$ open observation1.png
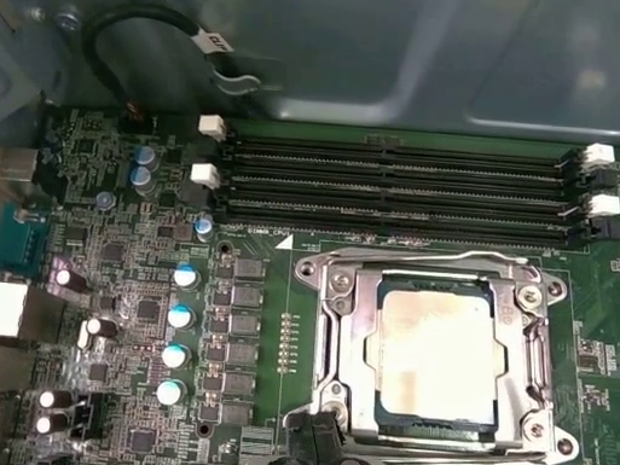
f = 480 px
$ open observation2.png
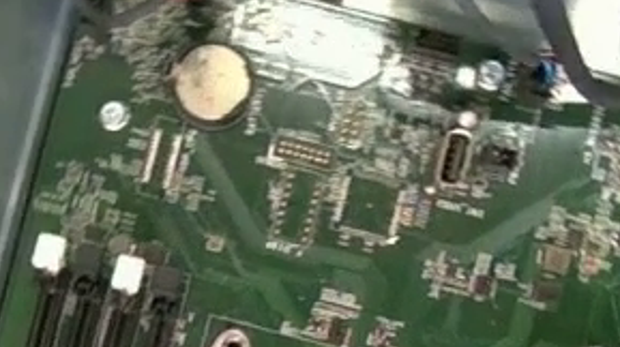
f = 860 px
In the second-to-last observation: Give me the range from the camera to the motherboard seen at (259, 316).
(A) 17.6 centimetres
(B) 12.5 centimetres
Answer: (A) 17.6 centimetres
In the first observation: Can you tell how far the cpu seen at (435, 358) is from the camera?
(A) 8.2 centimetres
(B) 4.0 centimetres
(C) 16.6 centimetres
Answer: (C) 16.6 centimetres
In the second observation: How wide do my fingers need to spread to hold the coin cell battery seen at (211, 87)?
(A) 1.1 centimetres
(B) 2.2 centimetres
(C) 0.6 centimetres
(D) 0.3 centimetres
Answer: (B) 2.2 centimetres
